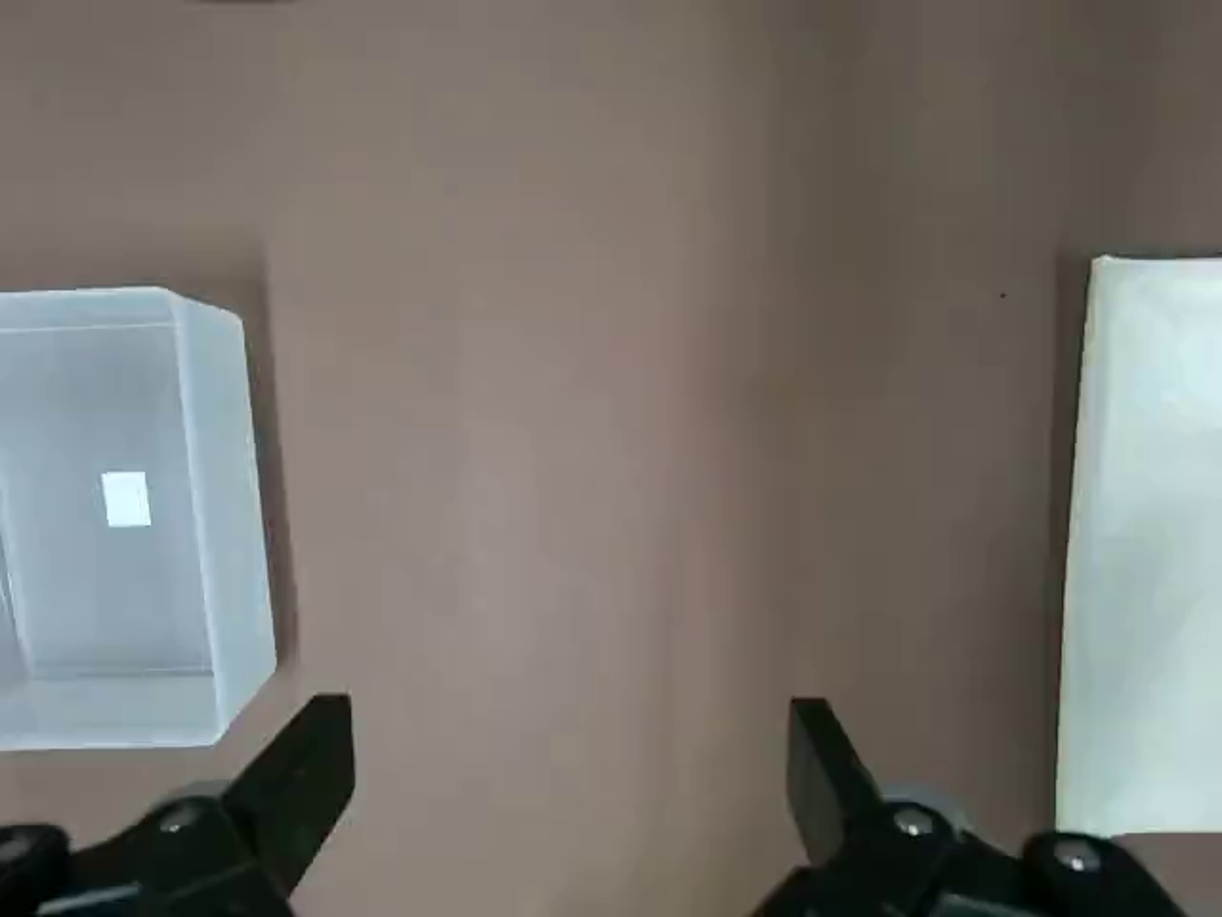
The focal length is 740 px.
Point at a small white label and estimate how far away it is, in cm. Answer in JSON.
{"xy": [125, 491], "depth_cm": 61.3}
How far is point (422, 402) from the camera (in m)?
0.60
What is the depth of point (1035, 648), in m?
0.61
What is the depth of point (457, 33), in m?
0.56
